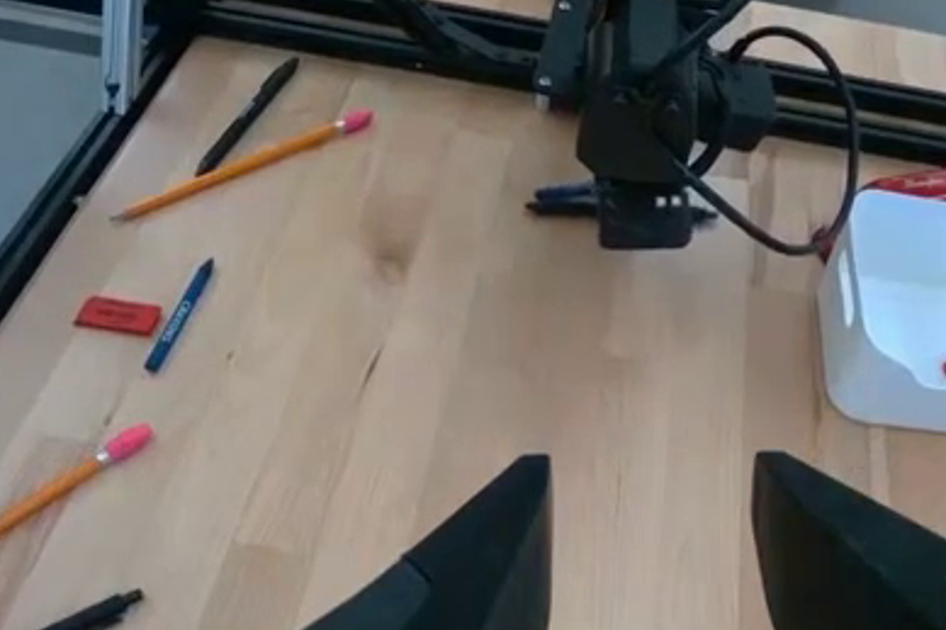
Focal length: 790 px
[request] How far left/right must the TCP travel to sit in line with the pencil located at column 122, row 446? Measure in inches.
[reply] Left 11.0 in.
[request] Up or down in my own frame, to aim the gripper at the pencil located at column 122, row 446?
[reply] Down.
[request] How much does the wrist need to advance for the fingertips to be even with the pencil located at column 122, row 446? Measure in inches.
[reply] ~12.1 in.
